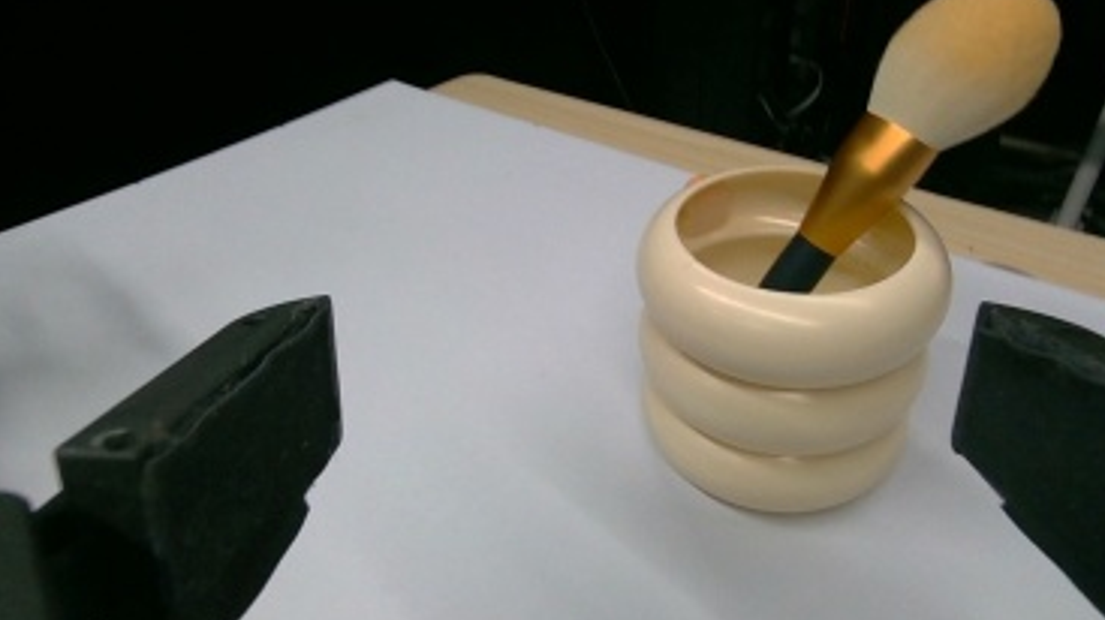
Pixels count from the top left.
The true length of the gold ferrule at column 880, row 161, not its pixel size, is 4.5 cm.
The true width of the gold ferrule at column 880, row 161 is 2.3 cm.
